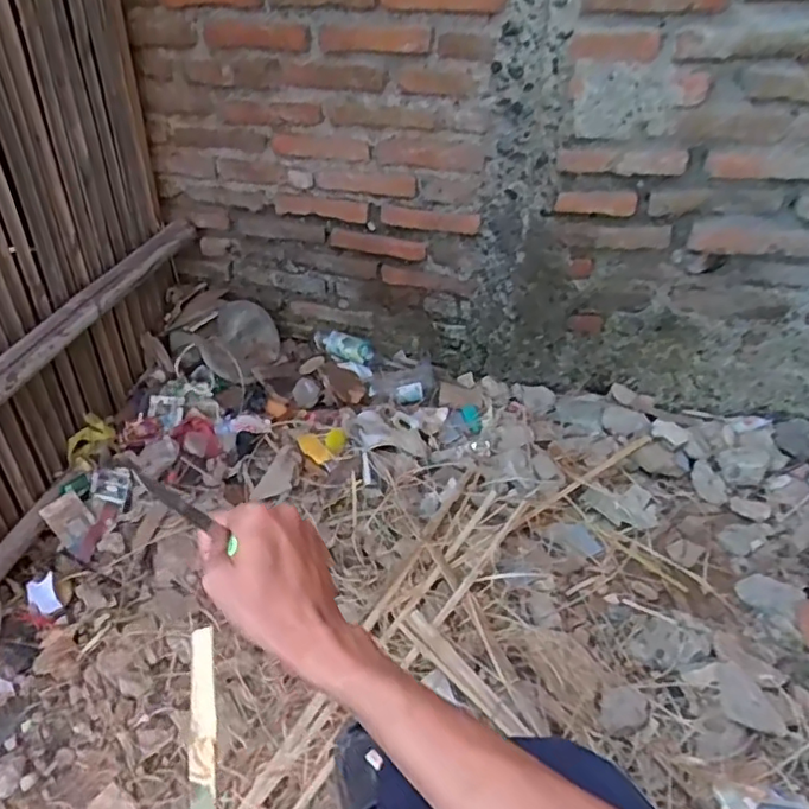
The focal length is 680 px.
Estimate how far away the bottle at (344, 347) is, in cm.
160.8
